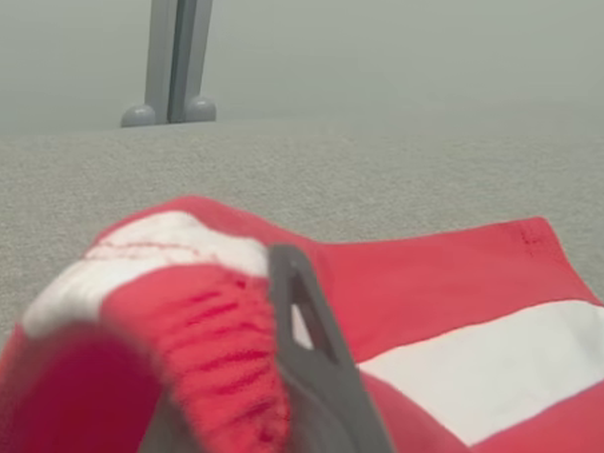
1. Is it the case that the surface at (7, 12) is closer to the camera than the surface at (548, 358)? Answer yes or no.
No.
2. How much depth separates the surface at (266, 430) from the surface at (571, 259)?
Roughly 27.7 cm.
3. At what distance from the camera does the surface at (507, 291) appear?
Roughly 28.2 cm.
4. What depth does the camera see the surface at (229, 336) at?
Roughly 7.8 cm.
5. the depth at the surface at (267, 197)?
Roughly 34.6 cm.
